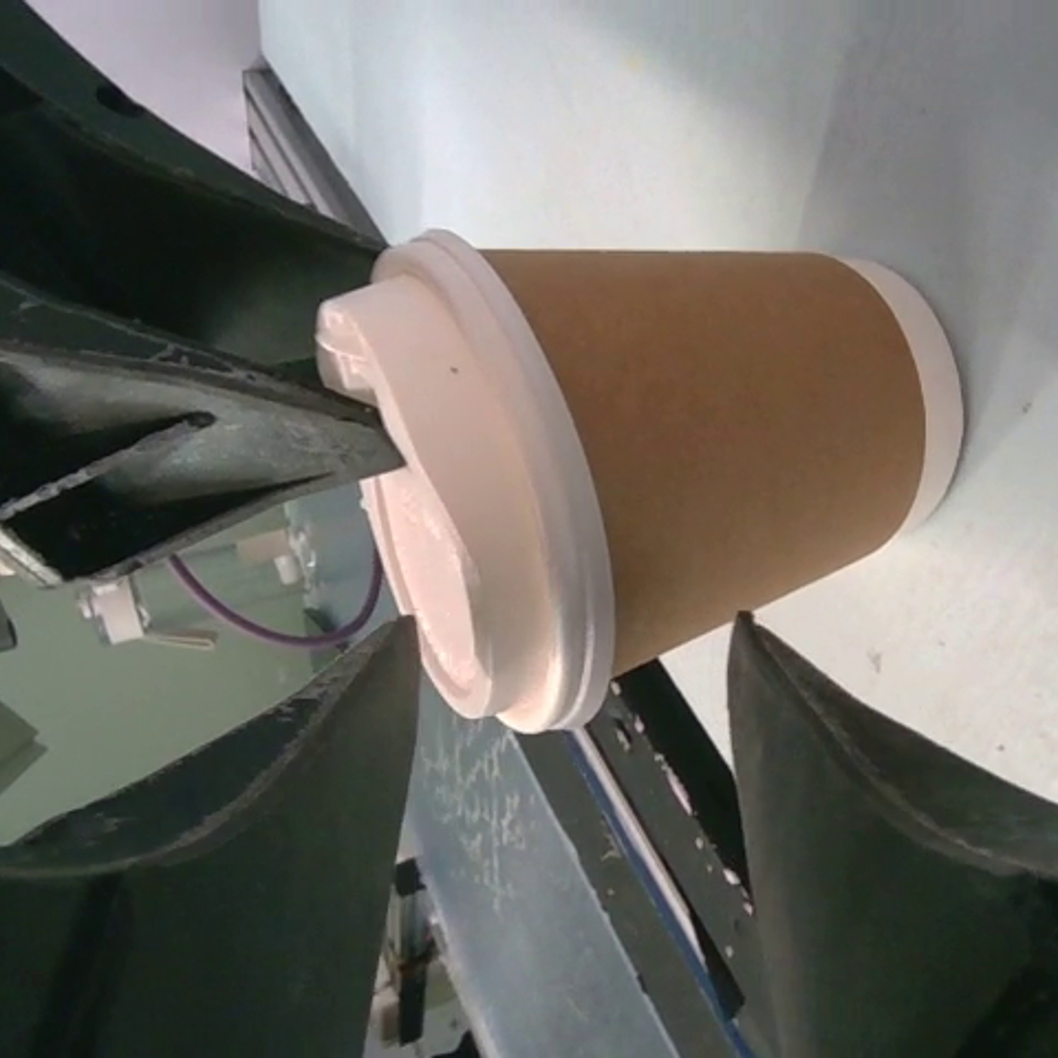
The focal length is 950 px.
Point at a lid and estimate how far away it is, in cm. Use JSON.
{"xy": [490, 516], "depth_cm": 13.6}
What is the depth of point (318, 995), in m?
0.09
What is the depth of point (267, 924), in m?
0.08
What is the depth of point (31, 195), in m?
0.20
